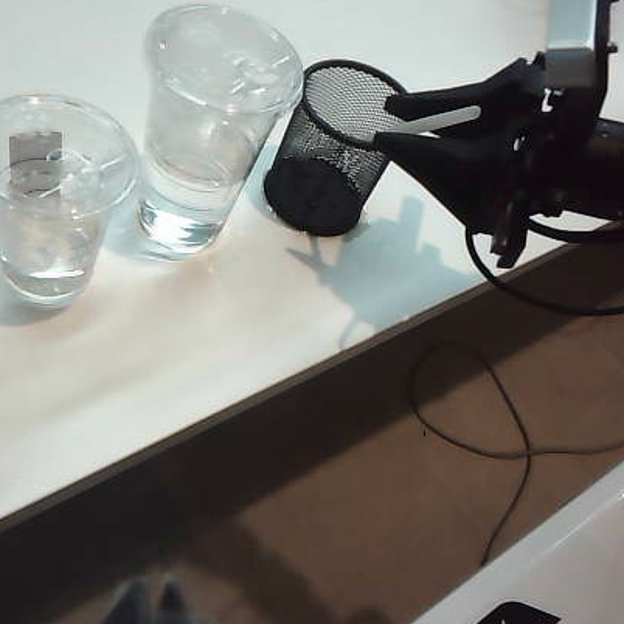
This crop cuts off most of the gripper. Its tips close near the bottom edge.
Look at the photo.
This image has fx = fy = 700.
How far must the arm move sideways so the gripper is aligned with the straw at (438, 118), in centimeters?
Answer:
right 14.5 cm
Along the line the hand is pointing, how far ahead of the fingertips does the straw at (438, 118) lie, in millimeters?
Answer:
approx. 401 mm
